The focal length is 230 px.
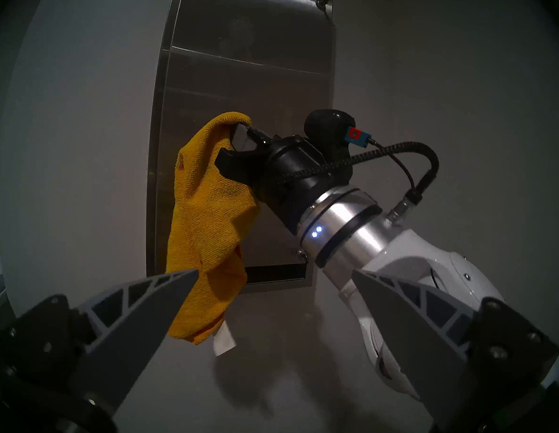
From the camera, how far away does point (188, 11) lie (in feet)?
1.05

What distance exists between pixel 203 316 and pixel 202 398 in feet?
1.29

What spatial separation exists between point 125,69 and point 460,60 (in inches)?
28.01

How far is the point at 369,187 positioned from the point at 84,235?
64.3cm

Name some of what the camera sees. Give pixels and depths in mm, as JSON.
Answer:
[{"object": "mustard-yellow cloth", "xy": [201, 223], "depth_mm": 235}]

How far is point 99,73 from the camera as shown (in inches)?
12.36

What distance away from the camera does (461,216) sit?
47.7 cm

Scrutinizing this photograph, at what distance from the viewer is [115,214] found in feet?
1.19

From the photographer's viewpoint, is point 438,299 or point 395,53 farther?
point 395,53

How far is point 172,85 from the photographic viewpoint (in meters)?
0.33

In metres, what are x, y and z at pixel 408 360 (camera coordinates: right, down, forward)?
(0.045, 0.050, 0.073)

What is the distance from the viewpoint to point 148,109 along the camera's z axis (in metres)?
0.35

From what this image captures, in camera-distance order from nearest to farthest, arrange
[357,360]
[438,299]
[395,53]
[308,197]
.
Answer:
[438,299], [308,197], [395,53], [357,360]

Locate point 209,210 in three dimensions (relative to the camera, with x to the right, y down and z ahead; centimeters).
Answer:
(-7.2, -0.6, 23.6)

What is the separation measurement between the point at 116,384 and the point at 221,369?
535 mm

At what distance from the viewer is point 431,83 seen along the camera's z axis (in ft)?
1.69

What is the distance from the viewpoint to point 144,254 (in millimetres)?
390

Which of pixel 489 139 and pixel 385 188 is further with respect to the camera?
pixel 385 188
